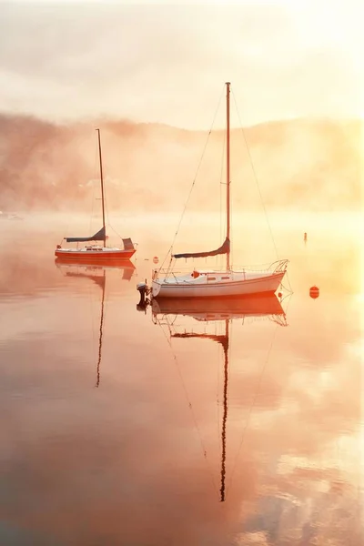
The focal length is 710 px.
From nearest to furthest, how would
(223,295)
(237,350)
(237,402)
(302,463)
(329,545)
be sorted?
(329,545) → (302,463) → (237,402) → (237,350) → (223,295)

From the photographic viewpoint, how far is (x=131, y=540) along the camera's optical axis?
717 inches

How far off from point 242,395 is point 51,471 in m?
11.3

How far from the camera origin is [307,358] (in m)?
38.3

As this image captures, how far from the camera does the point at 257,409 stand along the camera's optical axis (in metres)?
29.2

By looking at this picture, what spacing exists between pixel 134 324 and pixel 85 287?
21748 mm

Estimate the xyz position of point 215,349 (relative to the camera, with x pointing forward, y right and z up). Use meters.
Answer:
(40.41, 1.88, -4.35)

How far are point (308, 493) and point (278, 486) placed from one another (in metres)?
0.96

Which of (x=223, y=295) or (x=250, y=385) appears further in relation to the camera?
(x=223, y=295)

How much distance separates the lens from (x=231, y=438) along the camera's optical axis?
2572 cm

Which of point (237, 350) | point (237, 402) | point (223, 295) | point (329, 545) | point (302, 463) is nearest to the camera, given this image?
point (329, 545)

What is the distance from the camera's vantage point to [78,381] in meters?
33.0

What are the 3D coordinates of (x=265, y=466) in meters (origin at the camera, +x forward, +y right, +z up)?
(23.05, 2.69, -6.24)

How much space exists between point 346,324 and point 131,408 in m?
23.7

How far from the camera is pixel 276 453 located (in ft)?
79.2

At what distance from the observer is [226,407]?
29500 mm

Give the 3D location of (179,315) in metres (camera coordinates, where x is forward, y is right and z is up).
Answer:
(51.59, -0.16, -3.06)

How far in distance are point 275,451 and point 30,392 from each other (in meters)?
11.9

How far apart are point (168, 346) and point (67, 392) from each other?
36.4 feet

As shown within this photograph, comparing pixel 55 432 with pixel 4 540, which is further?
pixel 55 432

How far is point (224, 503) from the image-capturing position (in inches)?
800

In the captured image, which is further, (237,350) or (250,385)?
(237,350)

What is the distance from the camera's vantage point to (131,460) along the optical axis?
23.3 metres
